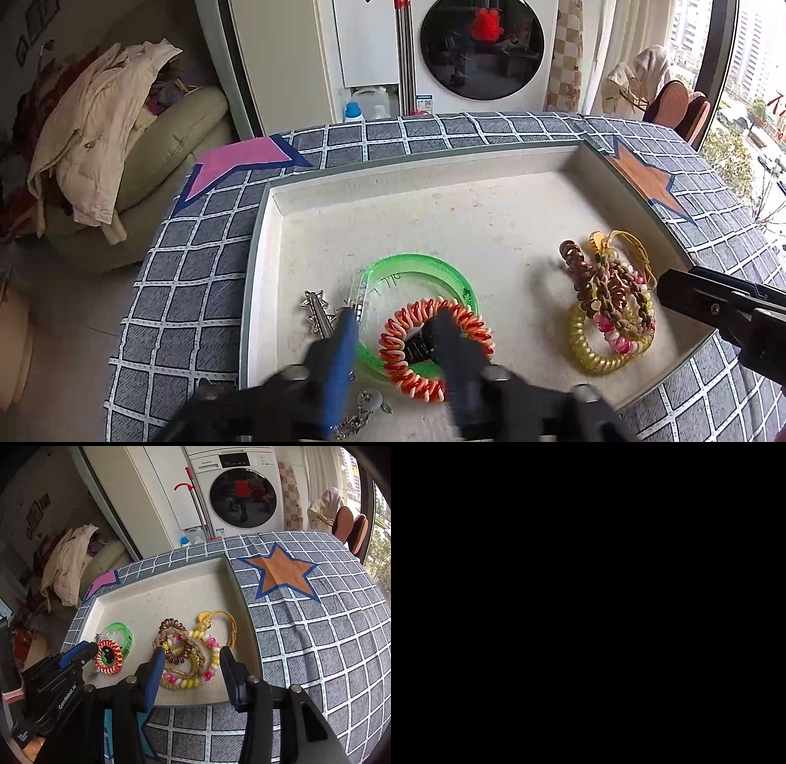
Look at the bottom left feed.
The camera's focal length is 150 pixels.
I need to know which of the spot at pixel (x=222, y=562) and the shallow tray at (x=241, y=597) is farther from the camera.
The spot at pixel (x=222, y=562) is more distant.
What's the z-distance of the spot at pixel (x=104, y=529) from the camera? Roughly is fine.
About 0.93 m.
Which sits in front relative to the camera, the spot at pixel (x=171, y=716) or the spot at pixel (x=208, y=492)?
The spot at pixel (x=171, y=716) is closer.
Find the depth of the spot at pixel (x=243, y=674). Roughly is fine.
It's 0.08 m away.
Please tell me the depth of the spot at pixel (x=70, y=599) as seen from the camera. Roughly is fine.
Roughly 0.78 m.
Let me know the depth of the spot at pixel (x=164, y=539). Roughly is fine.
Looks like 0.91 m.
